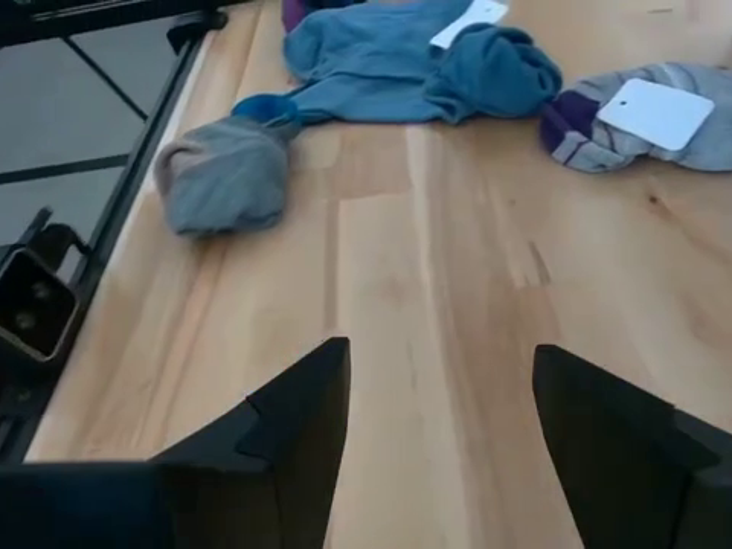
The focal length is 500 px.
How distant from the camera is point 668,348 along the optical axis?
199 mm

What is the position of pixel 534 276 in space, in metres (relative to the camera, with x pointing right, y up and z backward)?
(0.083, -0.001, -0.237)

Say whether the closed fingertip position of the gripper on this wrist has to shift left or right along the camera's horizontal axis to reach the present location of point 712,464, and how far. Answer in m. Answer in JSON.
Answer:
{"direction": "right", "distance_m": 0.024}

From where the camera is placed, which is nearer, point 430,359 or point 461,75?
point 430,359

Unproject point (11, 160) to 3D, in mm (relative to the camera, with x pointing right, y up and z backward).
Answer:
(-1315, 423, -1912)

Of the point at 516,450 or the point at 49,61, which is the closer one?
the point at 516,450

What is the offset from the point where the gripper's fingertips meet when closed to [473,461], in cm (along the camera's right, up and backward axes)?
(2.4, -5.3, -7.9)

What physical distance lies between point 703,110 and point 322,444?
276 millimetres

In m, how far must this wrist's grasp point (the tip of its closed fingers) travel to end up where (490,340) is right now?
0.118

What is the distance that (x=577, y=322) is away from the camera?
0.709 ft

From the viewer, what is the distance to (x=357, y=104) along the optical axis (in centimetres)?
35.6

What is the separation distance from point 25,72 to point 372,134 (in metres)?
2.776

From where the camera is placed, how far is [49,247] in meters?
0.274

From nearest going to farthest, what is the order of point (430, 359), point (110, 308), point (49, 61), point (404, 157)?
1. point (430, 359)
2. point (110, 308)
3. point (404, 157)
4. point (49, 61)

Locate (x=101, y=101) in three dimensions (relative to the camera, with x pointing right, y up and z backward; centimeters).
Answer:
(-108.4, 71.2, -209.4)

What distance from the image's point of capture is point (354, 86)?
1.188ft

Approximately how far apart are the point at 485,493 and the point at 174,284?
197 millimetres

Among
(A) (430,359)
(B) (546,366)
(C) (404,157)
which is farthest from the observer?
(C) (404,157)

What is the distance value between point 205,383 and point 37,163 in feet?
6.633

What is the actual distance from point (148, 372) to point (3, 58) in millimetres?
3091

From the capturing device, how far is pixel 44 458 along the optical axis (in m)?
0.225

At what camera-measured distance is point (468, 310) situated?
23.2 cm

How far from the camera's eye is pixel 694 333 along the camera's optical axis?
7.93 inches

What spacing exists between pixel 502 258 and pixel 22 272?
231mm

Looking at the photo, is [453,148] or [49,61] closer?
[453,148]

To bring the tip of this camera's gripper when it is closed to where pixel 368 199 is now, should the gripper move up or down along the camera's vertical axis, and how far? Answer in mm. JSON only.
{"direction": "up", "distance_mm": 64}

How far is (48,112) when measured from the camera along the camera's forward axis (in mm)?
2117
